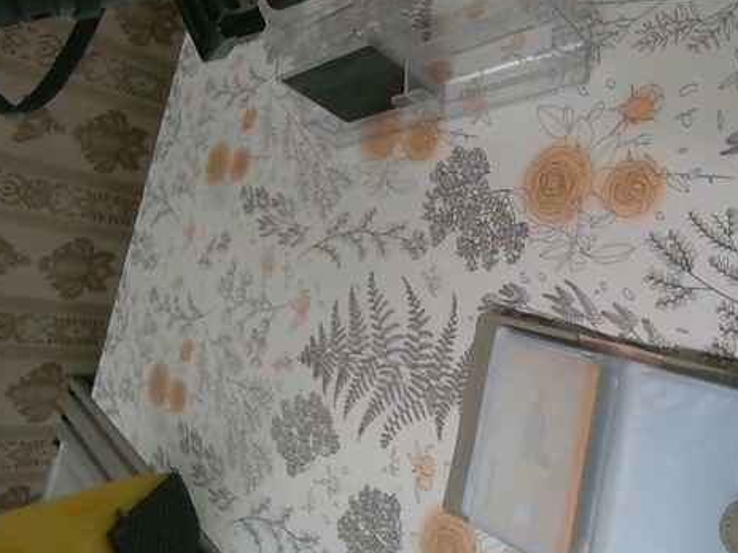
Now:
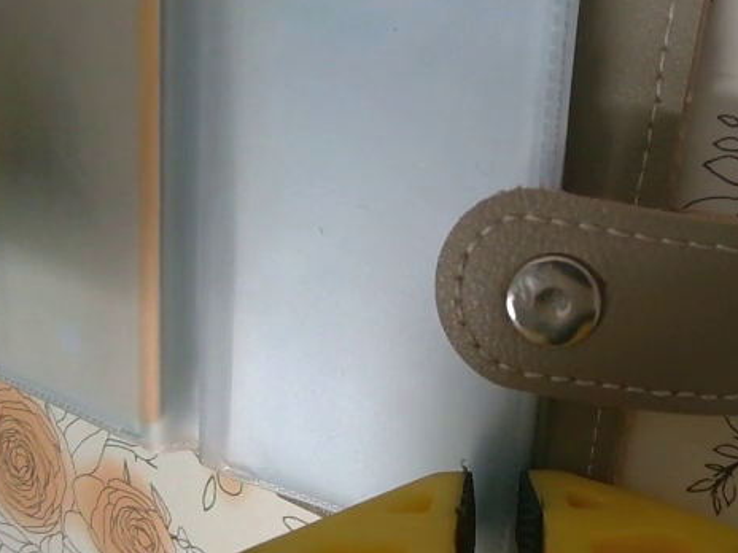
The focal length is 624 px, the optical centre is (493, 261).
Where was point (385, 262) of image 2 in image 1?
[675, 497]
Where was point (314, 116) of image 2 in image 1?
[652, 436]
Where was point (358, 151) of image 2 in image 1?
[669, 454]
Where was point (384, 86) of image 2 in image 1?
[682, 434]
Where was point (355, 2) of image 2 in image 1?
[674, 402]
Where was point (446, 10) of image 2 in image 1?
[709, 416]
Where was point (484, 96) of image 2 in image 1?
[720, 448]
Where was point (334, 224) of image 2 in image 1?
[655, 478]
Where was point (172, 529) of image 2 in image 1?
out of view
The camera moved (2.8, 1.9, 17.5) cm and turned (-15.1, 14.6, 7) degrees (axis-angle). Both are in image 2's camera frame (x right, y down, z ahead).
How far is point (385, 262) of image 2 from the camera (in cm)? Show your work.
Match in image 1: (675, 497)
Lens distortion: small
Without the rotation = (675, 497) rotated by (15.1, -14.6, -7) degrees = (520, 304)
Shift in x = 520 - 385 = 135 px
Pixels from centre = 520 - 493 = 27 px
Depth = (focal length * move right - pixels from centre * move ahead) / shift = (624 * 2.8 - 27 * 17.5) / 135 = (1747.2 - 472.5) / 135 = 1274.7 / 135 = 9.4 cm
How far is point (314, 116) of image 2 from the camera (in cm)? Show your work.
Match in image 1: (652, 436)
Lens distortion: small
Without the rotation = (652, 436) rotated by (15.1, -14.6, -7) degrees = (496, 254)
Shift in x = 496 - 314 = 182 px
Pixels from centre = 496 - 493 = 3 px
Depth = (focal length * move right - pixels from centre * move ahead) / shift = (624 * 2.8 - 3 * 17.5) / 182 = (1747.2 - 52.5) / 182 = 1694.7 / 182 = 9.3 cm
